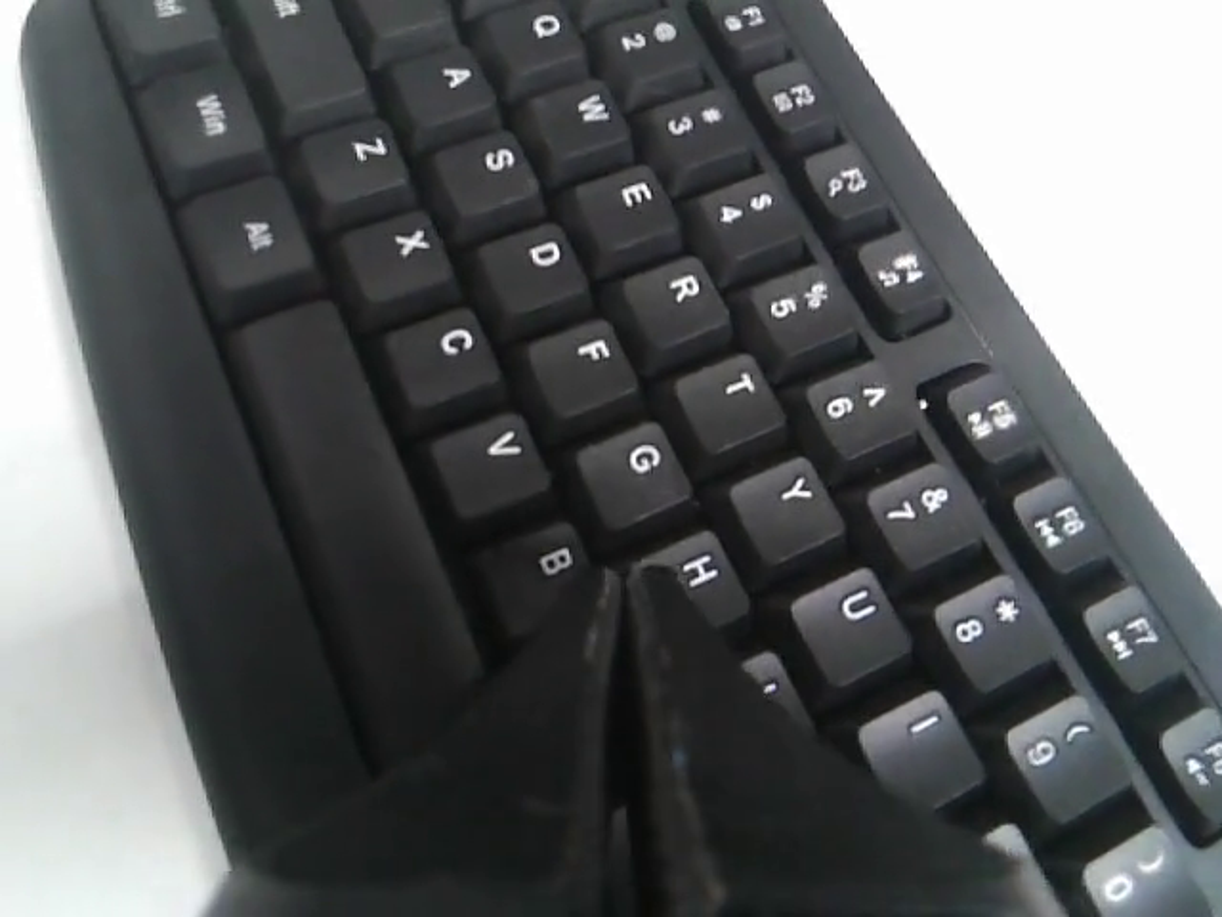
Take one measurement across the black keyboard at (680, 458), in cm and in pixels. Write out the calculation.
Real size ≈ 15.4 cm
Opposite edges: (113, 458), (1117, 458)
Size in the image = 1117 − 113 = 1004 px
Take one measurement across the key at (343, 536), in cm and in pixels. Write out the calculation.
Real size ≈ 1.8 cm
Opposite edges: (296, 554), (420, 509)
Size in the image = √((420 − 296)² + (554 − 509)²) = 132 px
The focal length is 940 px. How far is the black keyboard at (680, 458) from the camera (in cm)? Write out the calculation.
Distance = focal length × real size / size in the image = 940 × 15.4 / 1004 = 14.4 cm
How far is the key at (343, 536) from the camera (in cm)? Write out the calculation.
Distance = focal length × real size / size in the image = 940 × 1.8 / 132 = 12.8 cm
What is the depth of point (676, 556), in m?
0.135
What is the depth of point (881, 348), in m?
0.154
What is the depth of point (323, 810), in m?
0.121
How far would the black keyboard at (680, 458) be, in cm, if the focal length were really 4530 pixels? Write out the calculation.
Distance = focal length × real size / size in the image = 4530 × 15.4 / 1004 = 69.5 cm
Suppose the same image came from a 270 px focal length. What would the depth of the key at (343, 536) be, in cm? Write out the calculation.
Distance = focal length × real size / size in the image = 270 × 1.8 / 132 = 3.7 cm
